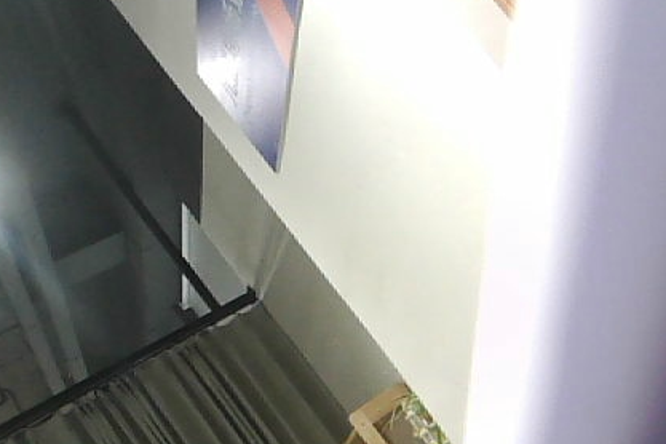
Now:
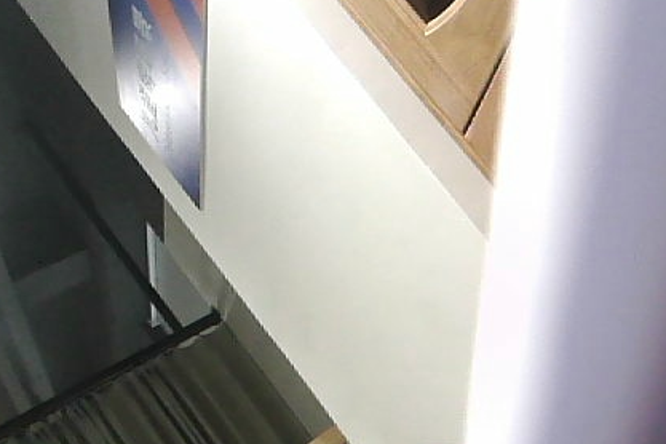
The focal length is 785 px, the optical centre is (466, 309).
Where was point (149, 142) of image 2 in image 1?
[226, 109]
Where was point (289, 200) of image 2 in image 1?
[378, 155]
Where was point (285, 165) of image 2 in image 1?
[377, 120]
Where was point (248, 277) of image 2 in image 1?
[322, 237]
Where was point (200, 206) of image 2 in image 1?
[276, 169]
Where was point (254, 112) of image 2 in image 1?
[349, 69]
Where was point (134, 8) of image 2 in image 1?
out of view
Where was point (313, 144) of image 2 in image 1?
[412, 96]
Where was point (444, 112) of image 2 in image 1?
hidden
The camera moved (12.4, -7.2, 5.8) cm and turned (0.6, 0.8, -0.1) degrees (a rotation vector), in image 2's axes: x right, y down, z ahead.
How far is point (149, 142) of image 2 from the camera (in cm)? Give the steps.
In image 1: (226, 109)
Lens distortion: small
Corrected for the turn = (226, 109) rotated by (-0.6, -0.8, 0.1) degrees = (215, 116)
Disparity in x = 215 − 149 = 66 px
Pixels from centre = 215 − 466 = -251 px
Depth = (focal length × move right − pixels from centre × move ahead) / disparity = (785 × 12.4 − (-251) × 5.8) / 66 = (9734 − (-1455.8)) / 66 = 11189.8 / 66 = 169.5 cm
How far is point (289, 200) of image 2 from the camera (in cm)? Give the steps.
In image 1: (378, 155)
Lens distortion: small
Corrected for the turn = (378, 155) rotated by (-0.6, -0.8, 0.1) degrees = (367, 163)
Disparity in x = 367 − 289 = 78 px
Pixels from centre = 367 − 466 = -99 px
Depth = (focal length × move right − pixels from centre × move ahead) / disparity = (785 × 12.4 − (-99) × 5.8) / 78 = (9734 − (-574.2)) / 78 = 10308.2 / 78 = 132.2 cm
